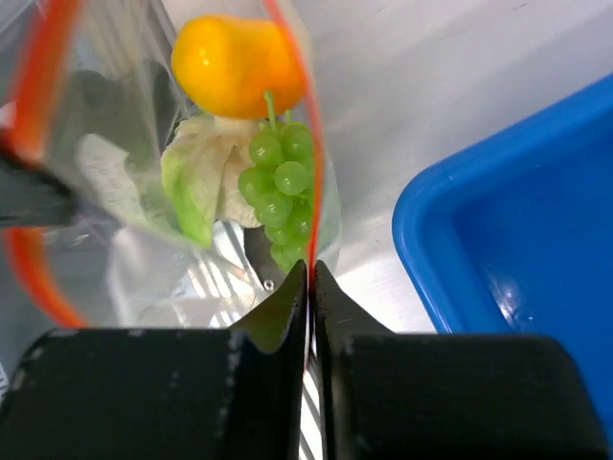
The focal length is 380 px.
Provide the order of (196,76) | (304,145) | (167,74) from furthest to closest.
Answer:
(167,74) > (304,145) > (196,76)

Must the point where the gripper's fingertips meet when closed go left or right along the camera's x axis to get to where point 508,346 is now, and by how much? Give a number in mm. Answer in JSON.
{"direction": "right", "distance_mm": 19}

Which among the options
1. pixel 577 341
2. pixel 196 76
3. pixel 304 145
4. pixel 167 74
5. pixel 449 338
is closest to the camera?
pixel 449 338

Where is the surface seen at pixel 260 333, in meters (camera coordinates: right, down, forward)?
(-0.012, 0.024, 0.080)

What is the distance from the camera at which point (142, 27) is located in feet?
1.384

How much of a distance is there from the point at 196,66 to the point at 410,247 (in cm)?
16.1

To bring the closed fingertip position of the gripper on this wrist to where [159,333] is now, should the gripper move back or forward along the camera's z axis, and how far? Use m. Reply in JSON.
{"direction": "back", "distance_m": 0.114}

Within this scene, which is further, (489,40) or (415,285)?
(489,40)

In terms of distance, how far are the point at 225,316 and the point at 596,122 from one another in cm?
36.4

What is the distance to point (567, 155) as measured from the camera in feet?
1.046

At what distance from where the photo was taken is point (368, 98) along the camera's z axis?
36.6 cm

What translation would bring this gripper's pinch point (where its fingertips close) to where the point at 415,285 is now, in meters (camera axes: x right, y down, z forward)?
(0.066, 0.023, 0.097)

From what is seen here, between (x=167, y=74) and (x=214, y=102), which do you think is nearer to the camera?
(x=214, y=102)

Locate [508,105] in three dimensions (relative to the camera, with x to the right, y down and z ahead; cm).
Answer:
(16.7, -10.2, 33.1)

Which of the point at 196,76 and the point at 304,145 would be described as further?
the point at 304,145

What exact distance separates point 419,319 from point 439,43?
259 mm

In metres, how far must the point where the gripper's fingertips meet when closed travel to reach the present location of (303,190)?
0.089

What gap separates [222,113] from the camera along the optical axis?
8.30 inches

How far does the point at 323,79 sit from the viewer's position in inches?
14.90

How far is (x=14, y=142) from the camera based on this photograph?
5.24 inches

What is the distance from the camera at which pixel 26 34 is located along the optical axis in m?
0.480

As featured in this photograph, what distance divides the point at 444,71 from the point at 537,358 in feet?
1.173

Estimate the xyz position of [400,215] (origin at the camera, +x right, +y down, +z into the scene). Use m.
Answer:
(0.054, -0.005, 0.242)

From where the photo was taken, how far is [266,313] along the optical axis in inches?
3.75

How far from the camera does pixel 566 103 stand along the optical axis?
21.0 cm

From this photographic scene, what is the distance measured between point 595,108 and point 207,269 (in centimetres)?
35.9

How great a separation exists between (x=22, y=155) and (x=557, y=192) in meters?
0.366
